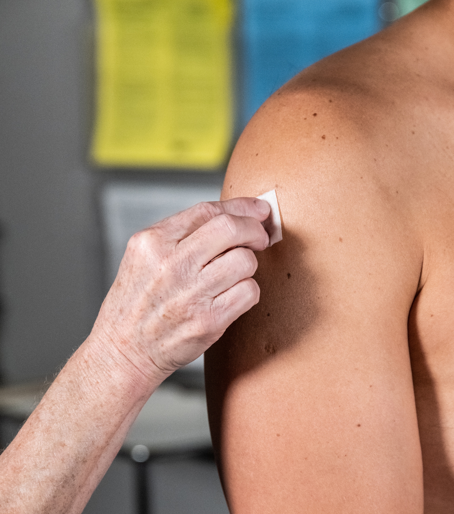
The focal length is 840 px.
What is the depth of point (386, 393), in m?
0.562
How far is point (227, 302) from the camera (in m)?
0.556
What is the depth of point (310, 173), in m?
0.566
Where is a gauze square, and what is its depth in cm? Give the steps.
Location: (272, 218)
Edges: (269, 191), (274, 243)
Size in the image = sqrt((274 - 269)**2 + (243 - 191)**2) = 52 px
Physical size ~ 3.6 cm
Depth = focal length * physical size / size in the image = 840 * 3.6 / 52 = 58.2 cm
